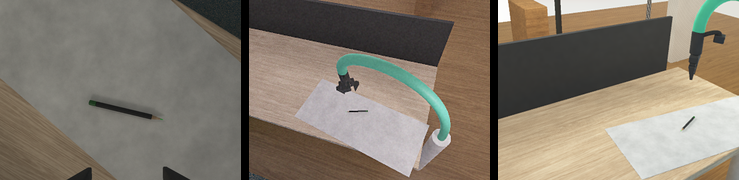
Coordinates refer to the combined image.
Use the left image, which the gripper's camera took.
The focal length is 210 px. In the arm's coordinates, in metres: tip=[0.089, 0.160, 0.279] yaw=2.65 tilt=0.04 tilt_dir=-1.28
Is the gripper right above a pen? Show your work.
Pen: at (123, 110)
Going straight down, the gripper lands at: (129, 117)
Error right in the picture ≈ -0.010 m
Error up in the picture ≈ 0.014 m
Picture right, in the arm's axes = (cos(yaw), sin(yaw)) = (cos(2.65), sin(2.65)) = (-0.882, 0.472)
Picture up, in the arm's axes = (-sin(yaw), cos(yaw)) = (-0.472, -0.882)
Move = error right × picture right + error up × picture up = -0.010 × (-0.882, 0.472) + 0.014 × (-0.472, -0.882) = (0.002, -0.017) m
New position = tip + move = (0.089, 0.160) + (0.002, -0.017) = (0.091, 0.143) m
Distance to move = √(0.002² + (-0.017)²) = 0.017 m
Lined up (within 0.02 m)? 0.017 < 0.02, so yes
